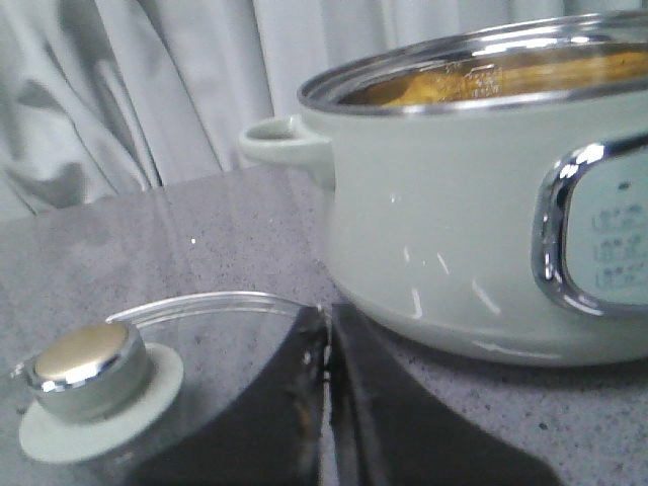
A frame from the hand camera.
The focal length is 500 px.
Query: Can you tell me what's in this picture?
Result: A pale green cooker with a see-through rim and something orange inside sits on a speckled grey surface, next to a clear lid with a knob, with a light curtain behind.
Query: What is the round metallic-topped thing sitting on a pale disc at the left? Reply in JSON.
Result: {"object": "lid knob"}
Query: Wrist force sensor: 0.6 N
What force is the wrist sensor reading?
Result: The wrist sensor reads 0.6 N.
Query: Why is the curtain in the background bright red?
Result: The curtain isn't red; it's a pale greyish white.
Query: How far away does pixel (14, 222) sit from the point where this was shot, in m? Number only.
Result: 0.625
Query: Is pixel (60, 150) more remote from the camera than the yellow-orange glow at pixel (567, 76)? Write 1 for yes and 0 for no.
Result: 1
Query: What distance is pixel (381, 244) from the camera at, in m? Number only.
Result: 0.230
